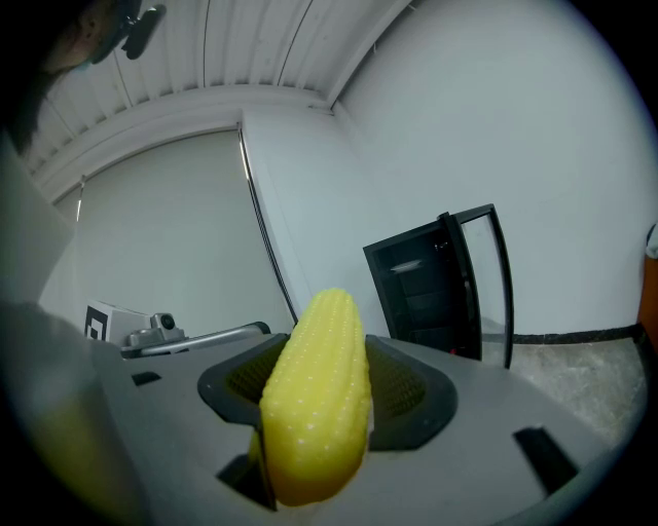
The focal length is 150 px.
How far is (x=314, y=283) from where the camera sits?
989 mm

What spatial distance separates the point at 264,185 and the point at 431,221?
49.66 inches

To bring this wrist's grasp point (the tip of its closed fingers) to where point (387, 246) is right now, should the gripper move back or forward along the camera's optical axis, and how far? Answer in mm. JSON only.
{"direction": "forward", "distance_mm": 541}

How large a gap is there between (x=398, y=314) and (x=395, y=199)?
99.8cm

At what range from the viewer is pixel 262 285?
106.5 cm

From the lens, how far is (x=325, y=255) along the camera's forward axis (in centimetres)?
105.7

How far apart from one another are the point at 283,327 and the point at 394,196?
4.644 ft

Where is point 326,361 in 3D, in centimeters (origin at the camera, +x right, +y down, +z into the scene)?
(-0.2, 5.4, 7.5)

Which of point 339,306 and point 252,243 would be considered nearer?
point 339,306

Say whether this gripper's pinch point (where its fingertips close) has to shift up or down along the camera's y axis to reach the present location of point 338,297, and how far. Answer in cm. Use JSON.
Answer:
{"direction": "up", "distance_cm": 2.6}

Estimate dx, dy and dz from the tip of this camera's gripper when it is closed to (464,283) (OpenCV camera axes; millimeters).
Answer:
(498, 28, 352)

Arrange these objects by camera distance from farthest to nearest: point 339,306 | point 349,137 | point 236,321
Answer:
point 349,137, point 236,321, point 339,306

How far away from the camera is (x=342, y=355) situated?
0.08 m

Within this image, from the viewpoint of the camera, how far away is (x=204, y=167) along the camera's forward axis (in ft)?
3.21

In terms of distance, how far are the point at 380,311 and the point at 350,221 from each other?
2.512ft

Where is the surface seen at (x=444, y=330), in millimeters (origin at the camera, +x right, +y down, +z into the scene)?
(684, 413, 752)

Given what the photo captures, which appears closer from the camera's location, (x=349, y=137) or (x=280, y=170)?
(x=280, y=170)

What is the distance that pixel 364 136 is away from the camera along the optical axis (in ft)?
4.18

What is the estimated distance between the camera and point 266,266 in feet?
3.60

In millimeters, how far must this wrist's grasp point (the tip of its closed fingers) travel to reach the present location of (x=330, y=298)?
27

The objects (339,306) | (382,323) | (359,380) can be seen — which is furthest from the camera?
(382,323)

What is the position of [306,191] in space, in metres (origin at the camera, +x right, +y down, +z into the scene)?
(-0.166, -0.514, 1.087)

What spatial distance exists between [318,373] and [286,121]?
177.7 cm

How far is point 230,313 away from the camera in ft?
3.09

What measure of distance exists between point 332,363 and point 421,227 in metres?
0.63

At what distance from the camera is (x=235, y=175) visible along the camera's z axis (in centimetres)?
109.6

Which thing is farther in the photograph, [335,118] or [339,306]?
[335,118]
